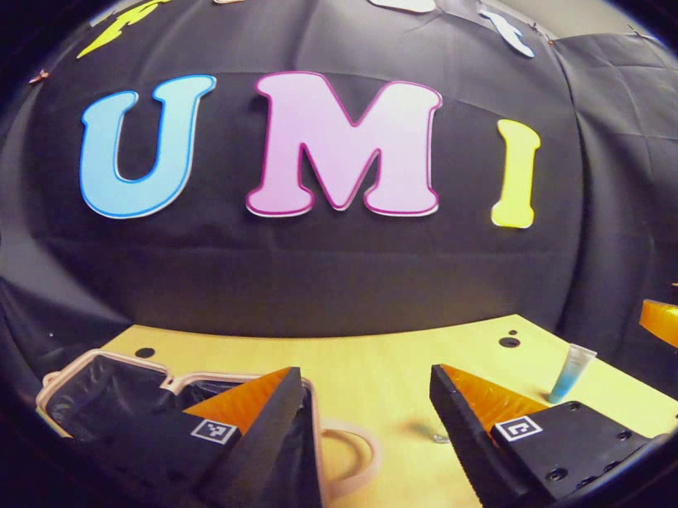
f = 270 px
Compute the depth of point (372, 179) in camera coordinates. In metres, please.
0.458 metres
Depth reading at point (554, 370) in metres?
0.356 metres
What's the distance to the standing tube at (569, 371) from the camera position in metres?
0.245 metres
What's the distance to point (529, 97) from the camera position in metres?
0.449 metres
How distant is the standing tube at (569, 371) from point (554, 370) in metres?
0.159 metres
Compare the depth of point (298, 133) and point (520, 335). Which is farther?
point (520, 335)
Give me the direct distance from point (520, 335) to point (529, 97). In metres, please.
0.730 metres
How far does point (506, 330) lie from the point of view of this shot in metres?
0.553 metres
